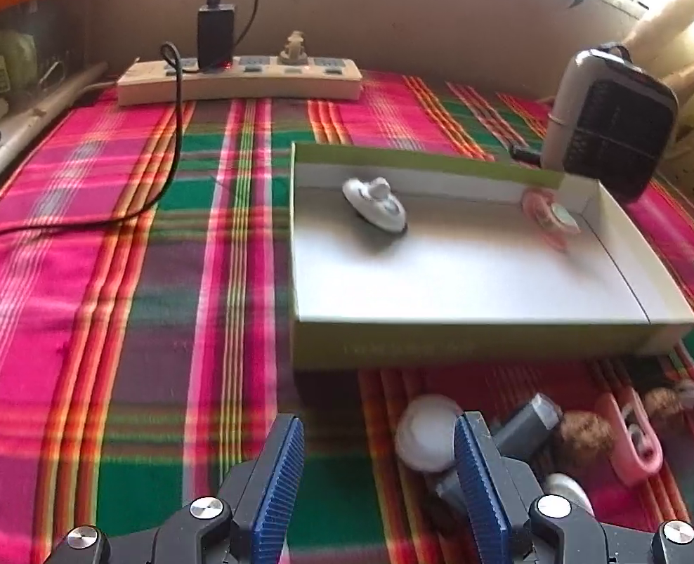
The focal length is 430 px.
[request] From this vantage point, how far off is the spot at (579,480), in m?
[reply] The camera is 0.160 meters from the spot at (579,480).
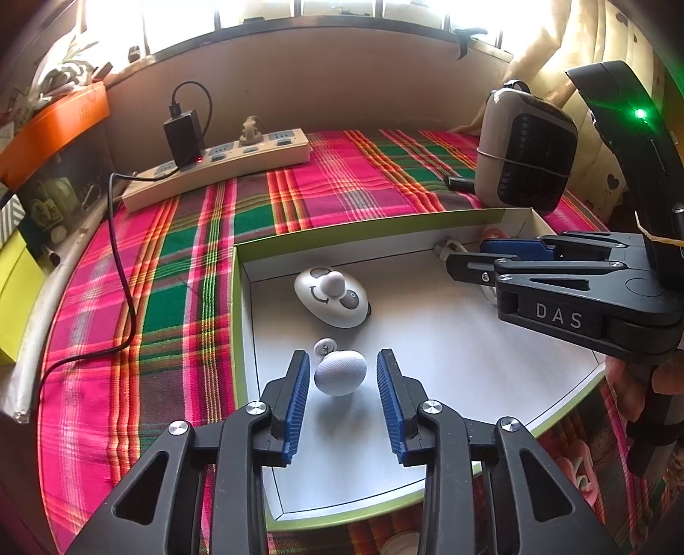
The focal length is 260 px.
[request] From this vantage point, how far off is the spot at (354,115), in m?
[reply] The camera is 0.402 meters from the spot at (354,115).
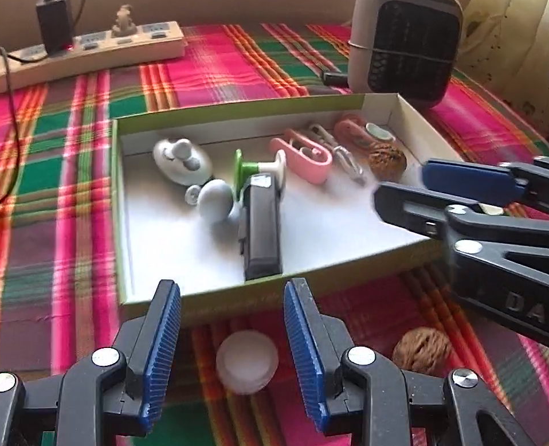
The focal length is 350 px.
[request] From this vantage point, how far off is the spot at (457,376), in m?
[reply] The camera is 0.073 meters from the spot at (457,376).
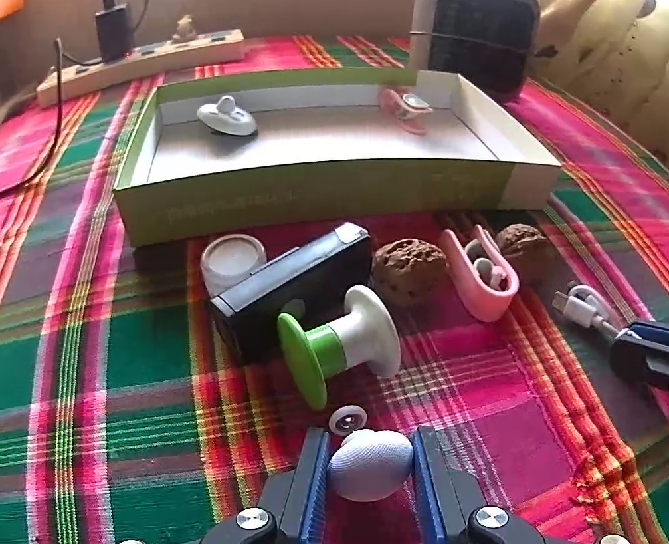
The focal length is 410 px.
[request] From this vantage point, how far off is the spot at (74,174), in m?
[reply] The camera is 0.244 meters from the spot at (74,174).
